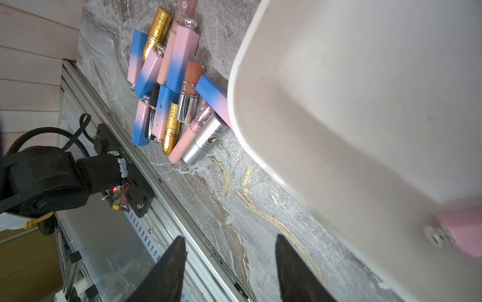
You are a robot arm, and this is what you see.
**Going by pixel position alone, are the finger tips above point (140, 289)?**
Yes.

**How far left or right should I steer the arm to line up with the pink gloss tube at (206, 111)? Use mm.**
33 mm to the left, approximately.

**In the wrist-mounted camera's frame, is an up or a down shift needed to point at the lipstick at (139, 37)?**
Up, in the camera frame.

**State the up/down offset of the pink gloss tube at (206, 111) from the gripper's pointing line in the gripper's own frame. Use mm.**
Move 35 mm up.

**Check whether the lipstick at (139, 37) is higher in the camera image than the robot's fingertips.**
Yes.

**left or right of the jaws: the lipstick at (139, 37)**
Left, no doubt.

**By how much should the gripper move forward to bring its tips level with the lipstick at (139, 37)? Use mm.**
Around 221 mm forward.

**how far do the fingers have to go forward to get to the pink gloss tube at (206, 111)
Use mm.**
The pink gloss tube at (206, 111): 138 mm.

